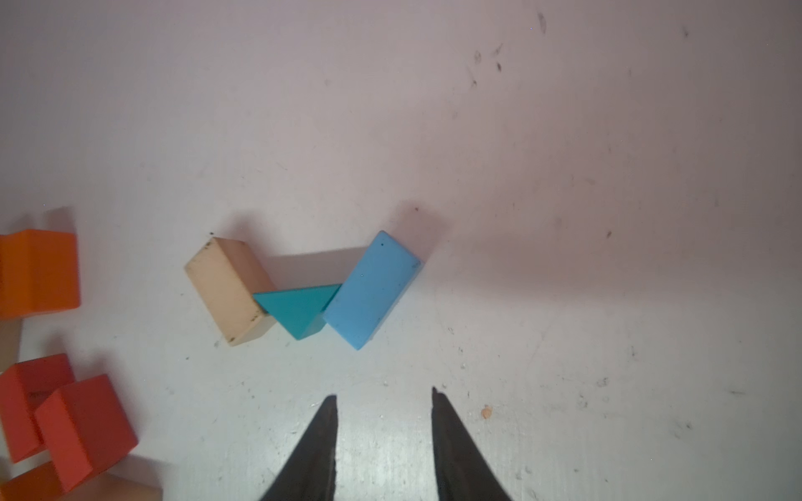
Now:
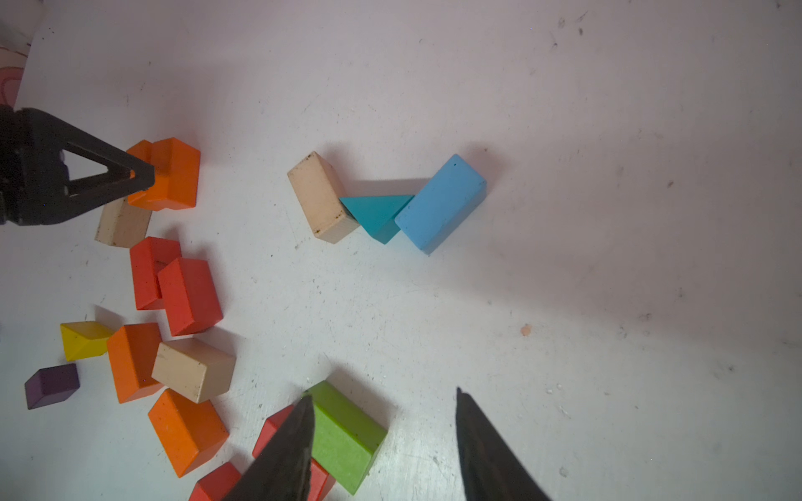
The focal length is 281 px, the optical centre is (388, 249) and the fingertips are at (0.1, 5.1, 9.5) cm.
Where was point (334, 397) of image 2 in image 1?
out of view
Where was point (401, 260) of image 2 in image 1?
[340, 348]
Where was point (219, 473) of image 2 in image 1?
out of view
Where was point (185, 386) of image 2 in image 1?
out of view
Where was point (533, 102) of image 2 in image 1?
[460, 150]
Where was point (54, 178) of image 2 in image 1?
out of view
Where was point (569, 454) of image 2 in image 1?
out of view
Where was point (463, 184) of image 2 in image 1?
[394, 268]
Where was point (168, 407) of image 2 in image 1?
out of view
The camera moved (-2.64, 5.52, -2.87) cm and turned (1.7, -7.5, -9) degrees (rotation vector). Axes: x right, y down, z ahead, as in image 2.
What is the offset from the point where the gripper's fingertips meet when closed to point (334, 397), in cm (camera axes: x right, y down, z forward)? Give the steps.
Match in image 1: out of view, so can't triangulate
Estimated depth ≈ 20.4 cm
Right of the camera ≈ -4.0 cm
Down from the camera ≈ 10.0 cm
Offset = (right, down, depth) − fingertips = (-4.0, 10.0, 20.4) − (0.1, 5.1, 9.5) = (-4.1, 4.9, 10.9) cm
Between the fingers? no
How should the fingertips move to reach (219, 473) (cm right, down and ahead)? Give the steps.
Match in image 1: out of view, so can't triangulate
Estimated depth ≈ 22.8 cm
Right of the camera ≈ -13.8 cm
Down from the camera ≈ 17.0 cm
Offset = (right, down, depth) − fingertips = (-13.8, 17.0, 22.8) − (0.1, 5.1, 9.5) = (-13.9, 11.9, 13.3) cm
Between the fingers? no
